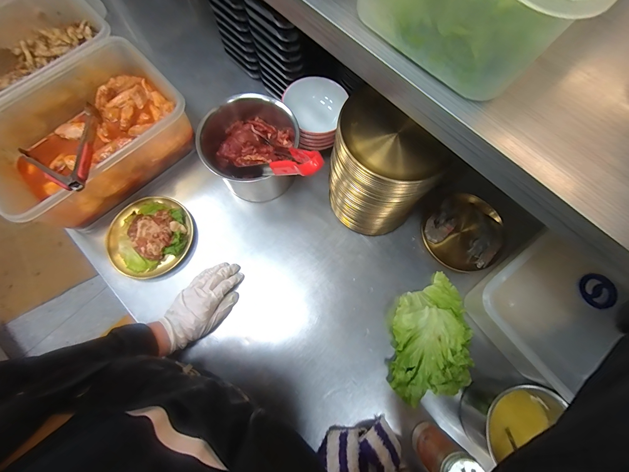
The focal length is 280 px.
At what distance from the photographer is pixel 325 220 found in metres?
0.567

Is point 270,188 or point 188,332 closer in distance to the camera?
point 188,332

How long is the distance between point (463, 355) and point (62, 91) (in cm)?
91.5

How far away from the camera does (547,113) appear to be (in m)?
0.390

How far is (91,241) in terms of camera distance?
56.0 centimetres

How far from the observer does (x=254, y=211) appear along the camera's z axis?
58.0cm

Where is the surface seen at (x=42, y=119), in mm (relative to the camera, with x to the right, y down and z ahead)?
(-556, -238, 561)

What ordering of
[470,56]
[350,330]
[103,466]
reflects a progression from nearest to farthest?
1. [103,466]
2. [470,56]
3. [350,330]

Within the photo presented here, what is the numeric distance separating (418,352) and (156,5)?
1.284m

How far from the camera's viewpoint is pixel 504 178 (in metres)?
0.534

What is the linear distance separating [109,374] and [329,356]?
0.343 m

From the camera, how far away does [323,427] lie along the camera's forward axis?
18.24 inches

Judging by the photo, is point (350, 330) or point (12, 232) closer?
point (350, 330)

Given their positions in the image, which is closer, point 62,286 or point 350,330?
point 350,330

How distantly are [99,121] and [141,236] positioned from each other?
26.0cm

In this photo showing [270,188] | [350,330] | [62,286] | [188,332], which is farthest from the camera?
[62,286]

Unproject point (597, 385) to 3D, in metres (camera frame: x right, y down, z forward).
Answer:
(0.212, 0.112, 0.206)

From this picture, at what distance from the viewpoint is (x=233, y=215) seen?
0.574 meters

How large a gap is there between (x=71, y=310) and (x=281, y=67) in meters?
1.491

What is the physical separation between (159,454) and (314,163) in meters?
0.314

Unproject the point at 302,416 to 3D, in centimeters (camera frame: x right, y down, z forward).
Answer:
(-2.0, 30.8, 46.8)

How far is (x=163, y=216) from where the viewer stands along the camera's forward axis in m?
0.551

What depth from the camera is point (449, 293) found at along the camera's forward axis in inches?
20.67
